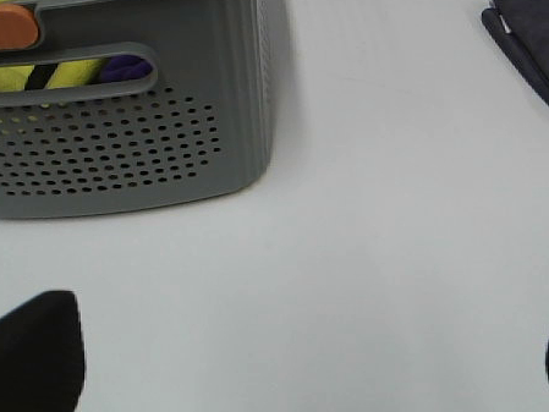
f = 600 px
### how far is pixel x=280, y=382 from pixel x=385, y=229 in real life
Answer in cm. No need to be exact.
13

### Under 16 centimeters from the camera, pixel x=438, y=400?
No

### What's the distance to pixel x=378, y=300 from the camera position, in cm? No need to be exact.
39

### Estimate the distance from the camera to pixel x=417, y=75. Answer in cm. No need to be exact.
51

